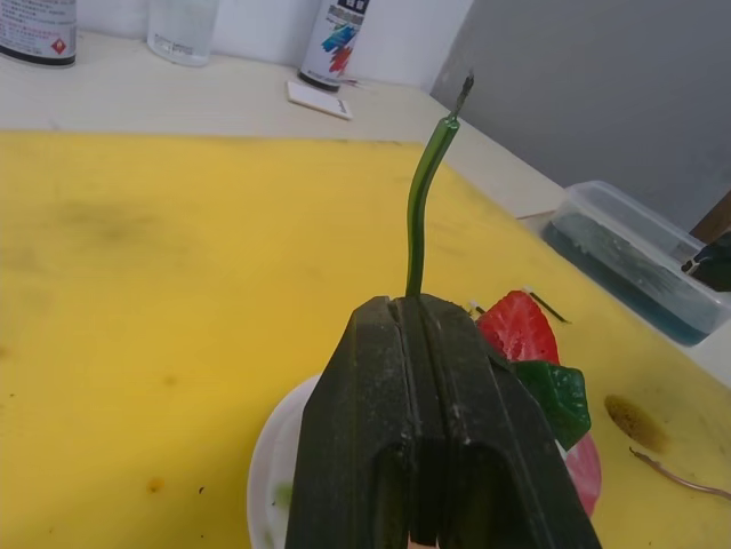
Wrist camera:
**Checking: how far is the spot at pixel [668, 373] from my camera right now (centimetres)? Return JSON.**
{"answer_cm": 35.0}

**I want the depth gap: how far behind the spot at pixel [545, 371] is the spot at pixel [162, 486] (centimetres)? Return JSON.**
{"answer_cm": 3.0}

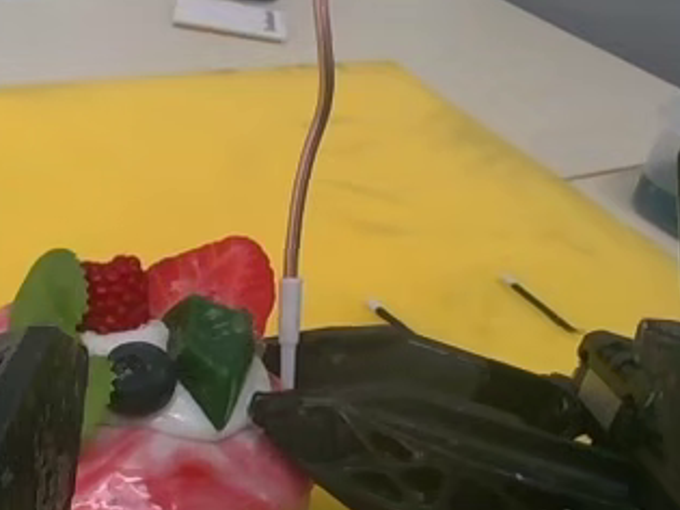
**Checking: how far is the spot at pixel [467, 271] from my camera right now (centimetres)? Return JSON.**
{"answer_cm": 38.7}

**I want the depth gap: how far behind the spot at pixel [18, 312] is the spot at pixel [519, 314] (centimetres)? Return JSON.**
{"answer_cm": 21.1}

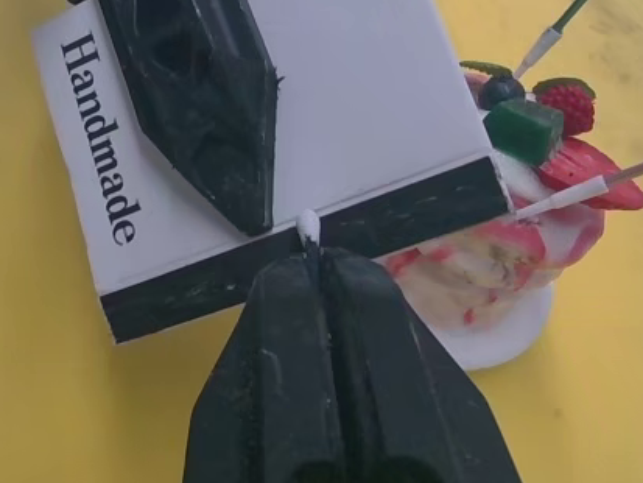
**Checking: how far is the match at [305, 222] from my camera right now (centimetres)? Return JSON.**
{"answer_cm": 10.7}

**I want the depth gap: how far behind the spot at pixel [351, 337] is the spot at pixel [186, 28] (centimetres)? Return JSON.**
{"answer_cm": 2.8}

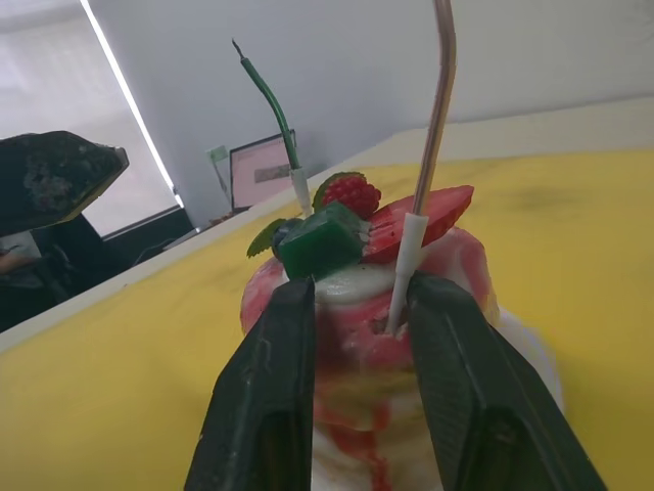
**Checking: how far is the spot at pixel [322, 472] from my camera right now (centimetres)? Return JSON.**
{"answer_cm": 11.6}

